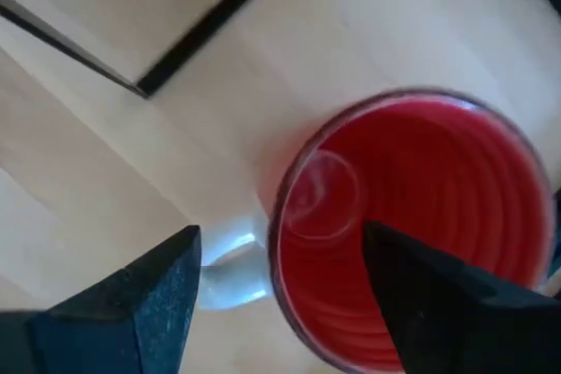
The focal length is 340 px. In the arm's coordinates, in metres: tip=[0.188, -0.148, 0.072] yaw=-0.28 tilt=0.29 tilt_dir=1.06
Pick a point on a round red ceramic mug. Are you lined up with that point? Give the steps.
Round red ceramic mug: at (415, 217)
Going straight down, the gripper lands at: (258, 210)
Gap right in the picture: about 0.076 m
Gap up in the picture: about -0.001 m
Picture right, in the arm's axes = (cos(yaw), sin(yaw)) = (cos(-0.28), sin(-0.28)) = (0.961, -0.276)
Picture up, in the arm's axes = (-sin(yaw), cos(yaw)) = (0.276, 0.961)
Move = gap right * picture right + gap up * picture up = 0.076 * (0.961, -0.276) + (-0.001) * (0.276, 0.961) = (0.073, -0.022) m
Target = tip + move = (0.188, -0.148) + (0.073, -0.022) = (0.261, -0.170) m
Length of the move = sqrt(0.073^2 + (-0.022)^2) = 0.076 m
Lined up (within 0.02 m)? 0.076 >= 0.02, so no
